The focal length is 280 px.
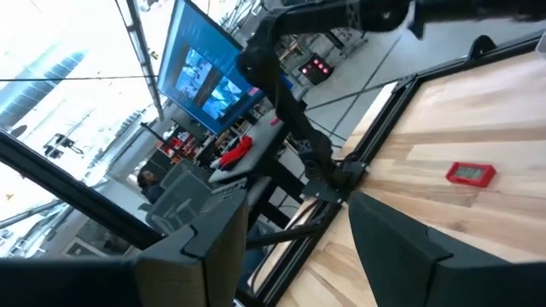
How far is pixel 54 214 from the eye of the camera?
383.5 centimetres

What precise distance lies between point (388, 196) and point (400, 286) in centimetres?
54.7

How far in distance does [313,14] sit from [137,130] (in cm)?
427.3

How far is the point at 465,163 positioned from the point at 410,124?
0.779 feet

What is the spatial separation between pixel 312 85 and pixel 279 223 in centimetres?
425.7

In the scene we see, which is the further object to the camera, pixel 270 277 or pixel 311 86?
pixel 311 86

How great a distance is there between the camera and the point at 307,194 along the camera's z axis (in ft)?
2.623

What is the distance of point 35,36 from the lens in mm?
3070

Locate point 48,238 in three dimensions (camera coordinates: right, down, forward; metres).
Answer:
(-3.134, 1.168, 3.833)

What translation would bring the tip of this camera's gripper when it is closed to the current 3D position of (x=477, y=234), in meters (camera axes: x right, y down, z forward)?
(0.275, 0.094, 0.275)

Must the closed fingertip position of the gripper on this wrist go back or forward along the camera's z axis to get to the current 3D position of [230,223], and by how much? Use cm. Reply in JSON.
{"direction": "back", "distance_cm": 3.1}

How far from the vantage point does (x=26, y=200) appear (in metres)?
3.630

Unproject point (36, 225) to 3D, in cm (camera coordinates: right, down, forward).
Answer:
(-322.8, 96.8, 375.0)

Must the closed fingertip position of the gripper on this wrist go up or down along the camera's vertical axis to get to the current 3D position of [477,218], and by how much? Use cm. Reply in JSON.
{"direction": "down", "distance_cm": 7.5}

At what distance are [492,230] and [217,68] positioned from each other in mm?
964

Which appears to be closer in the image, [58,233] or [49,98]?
[49,98]

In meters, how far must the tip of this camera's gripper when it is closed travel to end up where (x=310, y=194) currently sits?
0.684

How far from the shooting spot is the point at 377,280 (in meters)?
0.084

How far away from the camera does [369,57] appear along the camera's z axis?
4.248 metres

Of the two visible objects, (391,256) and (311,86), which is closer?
(391,256)

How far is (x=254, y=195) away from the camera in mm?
1037

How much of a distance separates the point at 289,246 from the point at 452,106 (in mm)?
499

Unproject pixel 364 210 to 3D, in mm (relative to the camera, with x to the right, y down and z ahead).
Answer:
(30, 18, 91)

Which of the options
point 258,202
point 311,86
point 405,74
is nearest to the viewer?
point 258,202

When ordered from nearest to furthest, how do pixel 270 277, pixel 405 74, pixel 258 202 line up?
1. pixel 270 277
2. pixel 258 202
3. pixel 405 74

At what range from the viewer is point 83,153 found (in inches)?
151.41

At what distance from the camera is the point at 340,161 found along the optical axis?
79.0 cm
